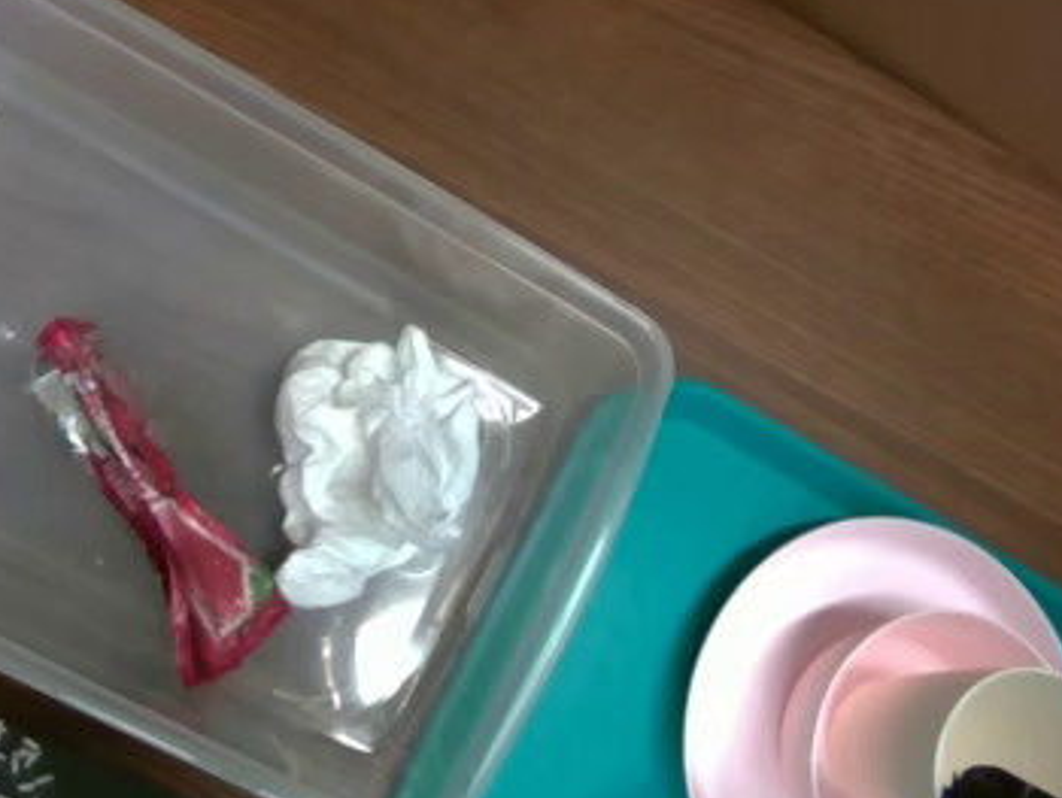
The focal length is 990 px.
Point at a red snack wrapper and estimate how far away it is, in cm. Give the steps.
Location: (229, 605)
Endpoints: (70, 319), (243, 660)
Apparent span = sqrt((243 - 70)^2 + (660 - 319)^2) = 382 px
Actual span ≈ 13.3 cm
Distance = focal length * actual span / apparent span = 990 * 13.3 / 382 = 34.5 cm
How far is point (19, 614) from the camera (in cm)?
36.2
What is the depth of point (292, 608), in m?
0.381
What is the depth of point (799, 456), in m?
0.425
